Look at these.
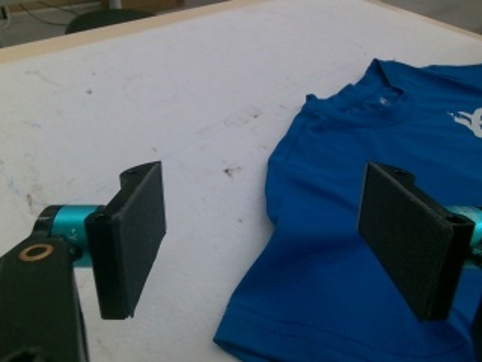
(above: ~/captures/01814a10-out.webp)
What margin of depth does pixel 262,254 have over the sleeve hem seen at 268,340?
Looks like 2.9 cm.

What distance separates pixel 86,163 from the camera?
Looks like 22.7 cm.

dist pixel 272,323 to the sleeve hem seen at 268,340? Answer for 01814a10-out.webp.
Around 0.8 cm, point to point.

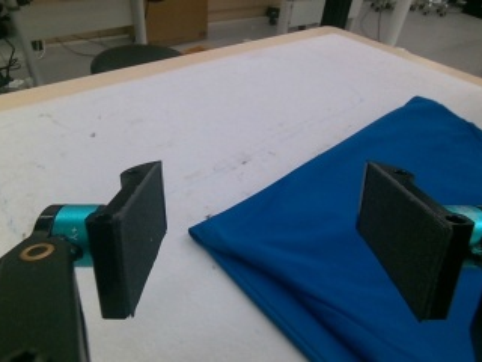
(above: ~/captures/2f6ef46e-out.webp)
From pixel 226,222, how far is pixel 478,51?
Around 328.0 cm, point to point.

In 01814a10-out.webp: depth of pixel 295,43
Close to 41.3 cm.

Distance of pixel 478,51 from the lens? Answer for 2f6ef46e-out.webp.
Maybe 266.6 cm.

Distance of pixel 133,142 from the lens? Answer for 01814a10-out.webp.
Its depth is about 24.7 cm.

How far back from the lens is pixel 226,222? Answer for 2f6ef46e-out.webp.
Looks like 23.9 cm.

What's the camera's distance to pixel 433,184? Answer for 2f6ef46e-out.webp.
Somewhere near 30.2 cm.

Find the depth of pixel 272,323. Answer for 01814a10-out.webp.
Roughly 16.2 cm.

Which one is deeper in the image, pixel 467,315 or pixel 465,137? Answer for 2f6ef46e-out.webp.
Pixel 465,137 is further away.

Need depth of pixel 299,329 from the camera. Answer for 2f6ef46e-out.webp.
Maybe 19.0 cm.

